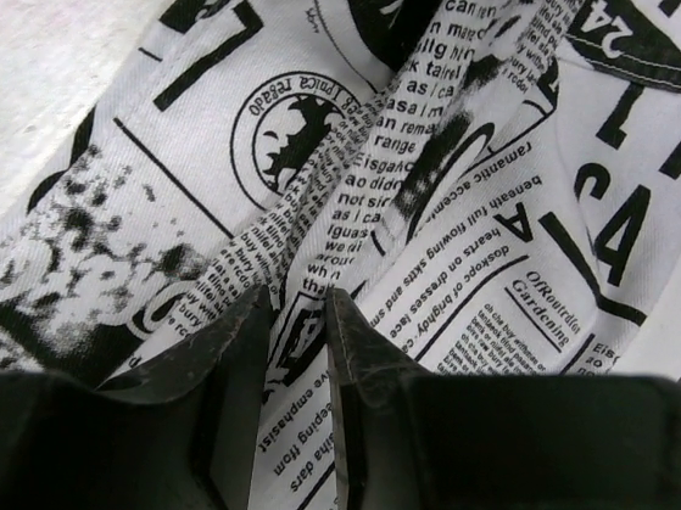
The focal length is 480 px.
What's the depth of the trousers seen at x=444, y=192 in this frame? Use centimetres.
approx. 16.6 cm
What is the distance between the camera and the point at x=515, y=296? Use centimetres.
approx. 18.3 cm
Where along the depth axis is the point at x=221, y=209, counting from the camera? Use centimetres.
approx. 14.4 cm
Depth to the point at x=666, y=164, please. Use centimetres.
approx. 20.3 cm
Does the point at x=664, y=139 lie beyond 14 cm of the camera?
yes
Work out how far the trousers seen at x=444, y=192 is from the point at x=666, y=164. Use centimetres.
approx. 10.7 cm
